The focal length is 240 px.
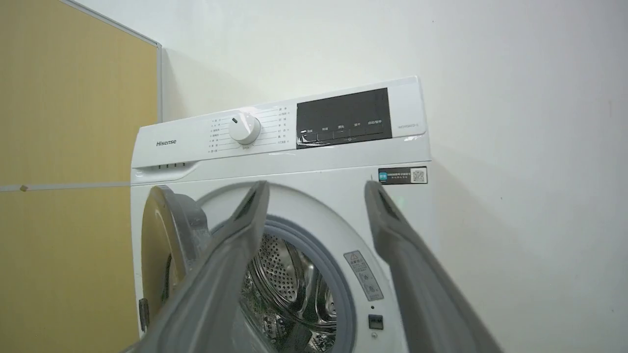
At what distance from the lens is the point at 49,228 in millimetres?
745

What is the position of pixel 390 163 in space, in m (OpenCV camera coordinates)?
(0.114, -0.016, 0.351)

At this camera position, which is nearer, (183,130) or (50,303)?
(183,130)

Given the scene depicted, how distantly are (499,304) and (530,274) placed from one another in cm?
13.1

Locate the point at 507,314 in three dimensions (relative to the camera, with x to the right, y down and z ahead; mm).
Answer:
(613, 439, 719)

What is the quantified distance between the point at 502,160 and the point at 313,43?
746 mm

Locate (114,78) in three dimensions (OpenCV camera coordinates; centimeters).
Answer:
(-77.9, -38.0, 91.2)

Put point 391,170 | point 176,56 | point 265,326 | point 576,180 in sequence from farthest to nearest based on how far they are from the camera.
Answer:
point 176,56
point 576,180
point 265,326
point 391,170

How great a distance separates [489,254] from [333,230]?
64.6 centimetres

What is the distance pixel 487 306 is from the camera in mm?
737

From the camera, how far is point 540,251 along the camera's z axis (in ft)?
2.274

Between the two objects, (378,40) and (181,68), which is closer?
(378,40)

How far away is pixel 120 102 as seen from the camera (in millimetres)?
938

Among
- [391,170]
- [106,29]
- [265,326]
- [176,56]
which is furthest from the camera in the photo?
[176,56]

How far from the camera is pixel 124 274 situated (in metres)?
0.961

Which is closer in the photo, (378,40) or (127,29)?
(378,40)

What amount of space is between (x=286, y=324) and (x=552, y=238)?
810 mm

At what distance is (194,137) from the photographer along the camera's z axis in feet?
1.544

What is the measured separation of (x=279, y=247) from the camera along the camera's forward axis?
444 mm

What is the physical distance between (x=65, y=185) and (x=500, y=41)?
1491mm

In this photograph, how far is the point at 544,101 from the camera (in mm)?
686

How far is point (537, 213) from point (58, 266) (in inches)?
61.34

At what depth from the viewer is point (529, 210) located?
2.312ft
